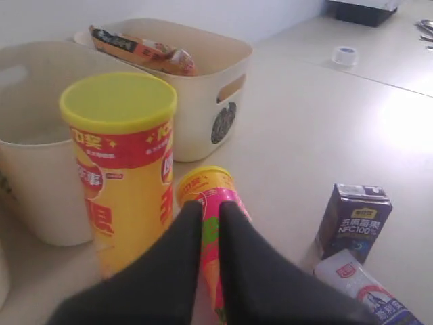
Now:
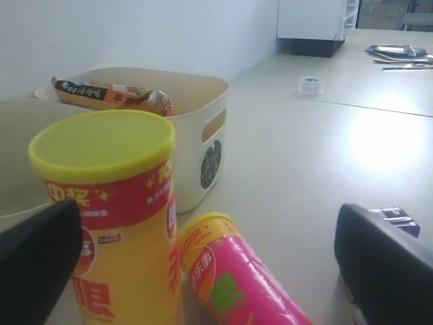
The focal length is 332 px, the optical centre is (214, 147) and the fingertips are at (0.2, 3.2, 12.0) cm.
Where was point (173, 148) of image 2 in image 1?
[174, 112]
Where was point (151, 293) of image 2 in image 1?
[143, 221]
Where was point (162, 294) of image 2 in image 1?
[153, 224]
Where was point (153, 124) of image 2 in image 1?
[161, 92]
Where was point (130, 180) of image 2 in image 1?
[133, 135]
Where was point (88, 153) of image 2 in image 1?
[105, 109]
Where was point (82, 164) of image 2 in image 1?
[99, 118]
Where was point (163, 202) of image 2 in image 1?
[160, 154]
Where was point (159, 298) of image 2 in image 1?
[150, 225]
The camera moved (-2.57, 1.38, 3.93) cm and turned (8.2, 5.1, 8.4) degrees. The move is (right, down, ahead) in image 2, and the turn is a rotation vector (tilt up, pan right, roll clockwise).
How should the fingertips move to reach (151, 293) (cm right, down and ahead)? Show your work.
Same point in image 1: (143, 221)
Lens distortion: small
Corrected for the turn = (143, 221) rotated by (-8.2, -5.1, -8.4) degrees = (124, 288)
Shift in x = 124 - 151 = -27 px
Pixels from centre = 124 - 214 = -90 px
Depth = (focal length * move right - pixels from centre * move ahead) / shift = (332 * (-2.57) - (-90) * 3.93) / (-27) = (-853.24 - (-353.7)) / (-27) = -499.54 / (-27) = 18.5 cm
Right of the camera = (x - centre x) * depth / focal length = (151 - 214) * 18.5 / 332 = -3.5 cm
Down from the camera = (y - centre y) * depth / focal length = (293 - 147) * 18.5 / 332 = 8.1 cm
From the fingertips = (right, down, depth) - fingertips = (-3.5, 8.1, 18.5) - (0.2, 3.2, 12.0) = (-3.7, 4.9, 6.5) cm
Would closing now pinch that exact spot? no
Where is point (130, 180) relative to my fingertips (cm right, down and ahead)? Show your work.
Same point in image 1: (133, 135)
Lens distortion: small
Corrected for the turn = (133, 135) rotated by (-8.2, -5.1, -8.4) degrees = (103, 197)
Shift in x = 103 - 130 = -27 px
Pixels from centre = 103 - 214 = -111 px
Depth = (focal length * move right - pixels from centre * move ahead) / shift = (332 * (-2.57) - (-111) * 3.93) / (-27) = (-853.24 - (-436.23)) / (-27) = -417.01 / (-27) = 15.4 cm
Right of the camera = (x - centre x) * depth / focal length = (130 - 214) * 15.4 / 332 = -3.9 cm
Down from the camera = (y - centre y) * depth / focal length = (180 - 147) * 15.4 / 332 = 1.5 cm
From the fingertips = (right, down, depth) - fingertips = (-3.9, 1.5, 15.4) - (0.2, 3.2, 12.0) = (-4.1, -1.7, 3.4) cm
Would closing now pinch that exact spot? no
